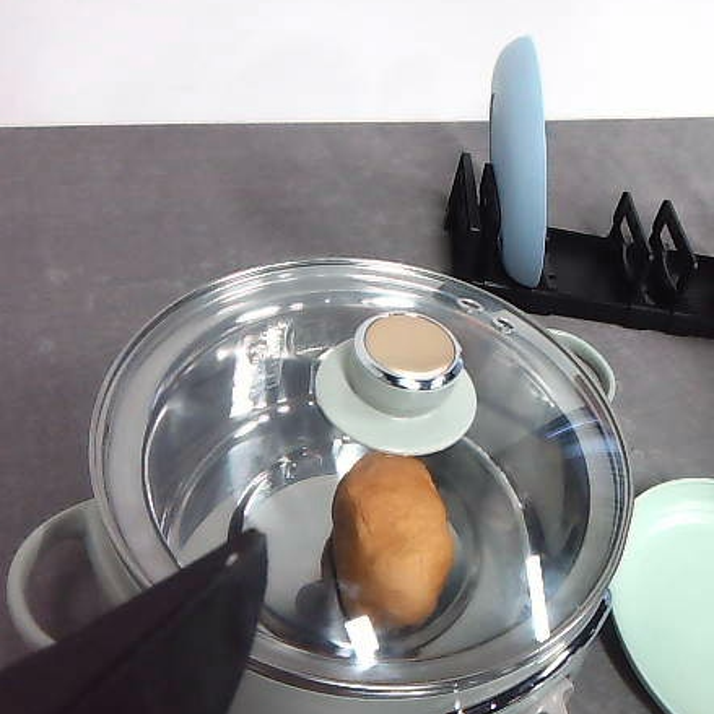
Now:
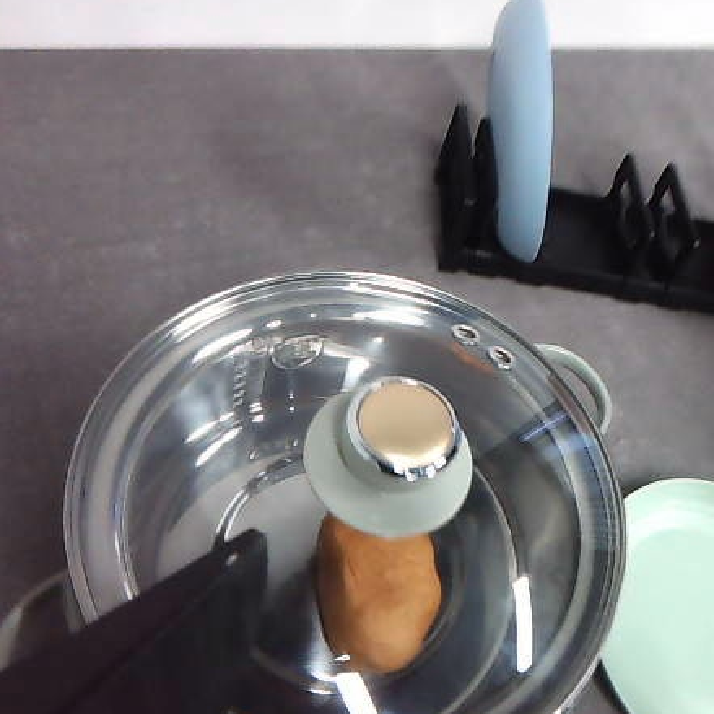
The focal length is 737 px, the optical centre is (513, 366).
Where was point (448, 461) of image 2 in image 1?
[450, 382]
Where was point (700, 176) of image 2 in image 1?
[698, 223]
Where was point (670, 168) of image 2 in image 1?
[666, 204]
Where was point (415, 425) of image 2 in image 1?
[419, 351]
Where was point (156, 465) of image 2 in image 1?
[178, 426]
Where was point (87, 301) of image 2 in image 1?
[119, 326]
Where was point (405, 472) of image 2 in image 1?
[411, 384]
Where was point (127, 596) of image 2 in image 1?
[146, 518]
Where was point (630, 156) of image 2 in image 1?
[627, 194]
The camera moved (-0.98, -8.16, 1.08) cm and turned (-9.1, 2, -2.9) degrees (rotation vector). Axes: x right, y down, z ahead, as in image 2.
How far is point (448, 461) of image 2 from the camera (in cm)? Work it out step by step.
Match in image 1: (450, 382)
Lens distortion: small
With the camera's turn undone = (450, 382) rotated by (9.1, -2, 2.9) degrees = (425, 260)
Disparity in y = 260 − 461 = -201 px
Pixels from centre = 260 − 366 = -106 px
Depth = (focal length × move down − pixels from centre × move ahead) ÷ disparity = (737 × (-8.16) − (-106) × 1.08) ÷ (-201) = (-6013.92 − (-114.48)) ÷ (-201) = -5899.44 ÷ (-201) = 29.4 cm
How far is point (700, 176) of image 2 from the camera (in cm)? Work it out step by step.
Match in image 1: (698, 223)
Lens distortion: small
With the camera's turn undone = (698, 223) rotated by (9.1, -2, 2.9) degrees = (689, 108)
Disparity in y = 108 − 176 = -68 px
Pixels from centre = 108 − 366 = -258 px
Depth = (focal length × move down − pixels from centre × move ahead) ÷ disparity = (737 × (-8.16) − (-258) × 1.08) ÷ (-68) = (-6013.92 − (-278.64)) ÷ (-68) = -5735.28 ÷ (-68) = 84.3 cm
